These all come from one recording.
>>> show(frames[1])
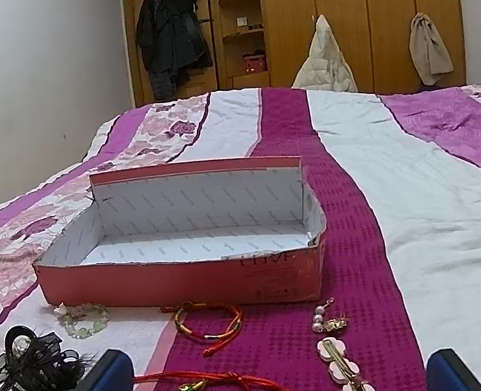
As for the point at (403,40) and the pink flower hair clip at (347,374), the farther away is the point at (403,40).
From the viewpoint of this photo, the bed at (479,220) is 35.7 centimeters away.
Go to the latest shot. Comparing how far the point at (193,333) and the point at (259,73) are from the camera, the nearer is the point at (193,333).
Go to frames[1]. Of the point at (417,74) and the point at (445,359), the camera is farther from the point at (417,74).
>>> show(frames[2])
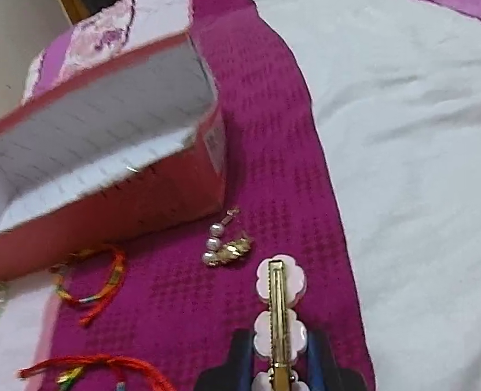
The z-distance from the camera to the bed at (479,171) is 16.5 centimeters.
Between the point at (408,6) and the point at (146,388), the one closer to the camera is the point at (146,388).
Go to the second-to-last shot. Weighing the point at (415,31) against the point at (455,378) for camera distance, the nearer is the point at (455,378).
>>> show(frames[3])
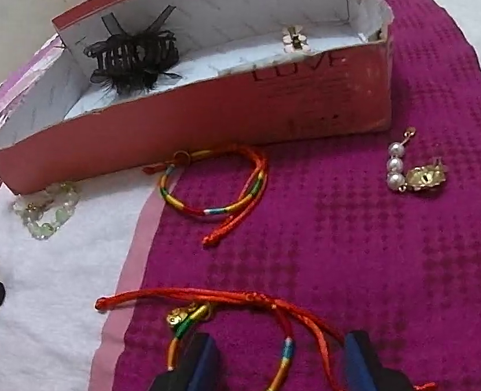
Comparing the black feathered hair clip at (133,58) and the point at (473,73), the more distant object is the black feathered hair clip at (133,58).
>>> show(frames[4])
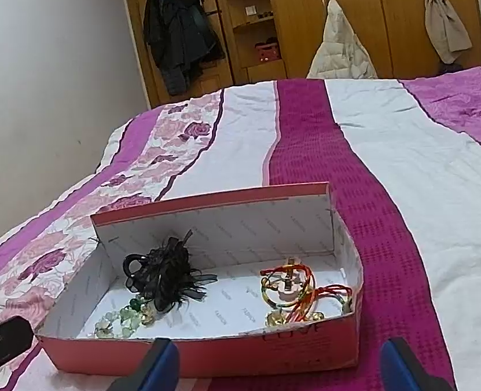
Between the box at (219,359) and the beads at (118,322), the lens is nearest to the box.
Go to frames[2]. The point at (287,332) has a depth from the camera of 11.1 centimeters.
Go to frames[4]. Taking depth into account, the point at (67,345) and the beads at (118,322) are 8.1 centimeters apart.
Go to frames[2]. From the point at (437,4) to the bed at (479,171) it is 46.2 centimeters.
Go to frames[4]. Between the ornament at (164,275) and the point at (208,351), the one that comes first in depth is the point at (208,351).
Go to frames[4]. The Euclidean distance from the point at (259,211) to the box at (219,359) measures 16.6 centimeters.
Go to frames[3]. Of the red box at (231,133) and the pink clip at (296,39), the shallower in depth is the red box.
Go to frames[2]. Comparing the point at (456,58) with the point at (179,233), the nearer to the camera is the point at (179,233).
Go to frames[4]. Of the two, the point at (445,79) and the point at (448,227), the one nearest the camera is the point at (448,227).
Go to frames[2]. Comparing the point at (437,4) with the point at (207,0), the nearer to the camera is the point at (437,4).
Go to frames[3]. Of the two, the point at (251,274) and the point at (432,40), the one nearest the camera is the point at (251,274).
